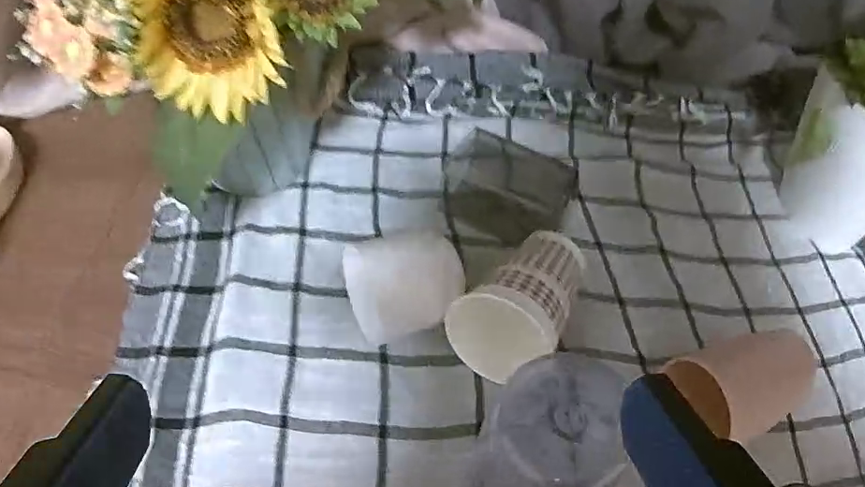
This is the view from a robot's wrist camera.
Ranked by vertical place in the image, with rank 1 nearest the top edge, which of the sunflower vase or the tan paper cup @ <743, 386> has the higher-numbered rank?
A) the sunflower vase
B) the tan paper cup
B) the tan paper cup

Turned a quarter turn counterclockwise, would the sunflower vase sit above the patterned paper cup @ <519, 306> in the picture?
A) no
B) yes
A) no

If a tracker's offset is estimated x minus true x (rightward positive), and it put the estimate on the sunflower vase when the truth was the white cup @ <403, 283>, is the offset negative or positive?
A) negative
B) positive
A) negative

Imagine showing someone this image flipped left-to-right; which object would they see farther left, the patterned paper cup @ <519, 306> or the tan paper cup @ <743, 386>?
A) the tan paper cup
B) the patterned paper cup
A) the tan paper cup

